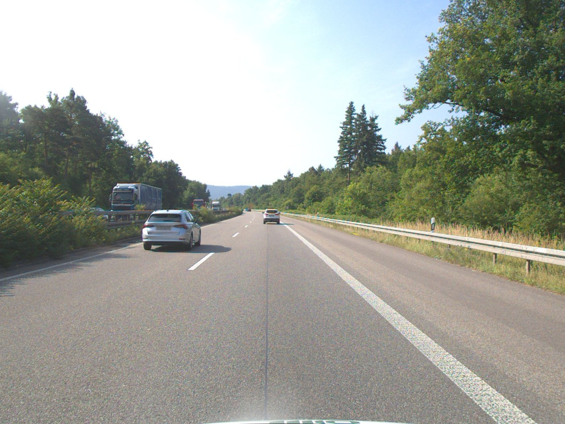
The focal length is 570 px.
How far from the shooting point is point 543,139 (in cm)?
3099

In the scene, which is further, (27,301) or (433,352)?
(27,301)

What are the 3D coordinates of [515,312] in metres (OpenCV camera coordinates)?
(3.71, 1.52, 9.05)

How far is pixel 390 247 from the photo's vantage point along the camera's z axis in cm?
2485

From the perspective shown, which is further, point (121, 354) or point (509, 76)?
point (509, 76)

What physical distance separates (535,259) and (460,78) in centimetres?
1886

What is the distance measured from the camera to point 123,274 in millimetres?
13445

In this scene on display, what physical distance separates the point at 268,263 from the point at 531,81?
20.7 meters

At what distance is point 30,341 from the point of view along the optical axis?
6.66m

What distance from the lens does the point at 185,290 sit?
1090 centimetres

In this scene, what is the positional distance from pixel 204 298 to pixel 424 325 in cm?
402

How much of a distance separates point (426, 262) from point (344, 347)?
11.8 meters

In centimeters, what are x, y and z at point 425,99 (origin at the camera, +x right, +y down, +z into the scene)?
(856, -639, 3403)

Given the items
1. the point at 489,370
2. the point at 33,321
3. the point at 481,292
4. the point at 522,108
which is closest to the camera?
the point at 489,370

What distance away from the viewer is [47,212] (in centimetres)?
1862

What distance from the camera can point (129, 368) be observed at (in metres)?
5.49

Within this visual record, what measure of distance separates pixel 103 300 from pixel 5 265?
574 cm

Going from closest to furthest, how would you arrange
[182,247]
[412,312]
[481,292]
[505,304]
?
[412,312]
[505,304]
[481,292]
[182,247]

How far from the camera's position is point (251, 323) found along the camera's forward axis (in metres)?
7.90

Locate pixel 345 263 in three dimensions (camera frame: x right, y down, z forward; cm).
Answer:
(192, 148, 1727)

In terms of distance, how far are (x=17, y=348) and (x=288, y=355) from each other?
3034 millimetres

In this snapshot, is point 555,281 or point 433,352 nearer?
point 433,352

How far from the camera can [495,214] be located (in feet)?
155
